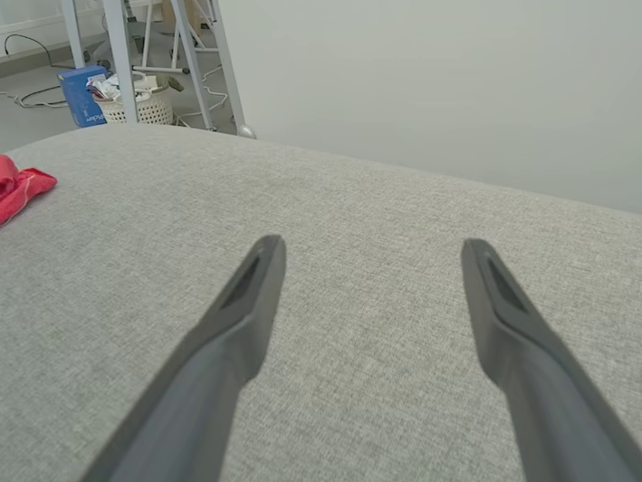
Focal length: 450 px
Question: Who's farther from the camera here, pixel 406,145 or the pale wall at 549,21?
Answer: That's pixel 406,145.

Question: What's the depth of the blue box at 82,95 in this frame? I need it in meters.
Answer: Roughly 1.619 m from the viewpoint.

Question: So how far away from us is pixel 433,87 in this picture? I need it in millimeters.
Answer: About 528 mm from the camera.

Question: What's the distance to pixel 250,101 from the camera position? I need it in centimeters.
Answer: The depth is 76.7 cm.

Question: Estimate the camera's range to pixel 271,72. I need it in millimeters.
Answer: Pixel 271,72 sits about 696 mm away.

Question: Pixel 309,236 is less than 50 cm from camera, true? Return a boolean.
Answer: True

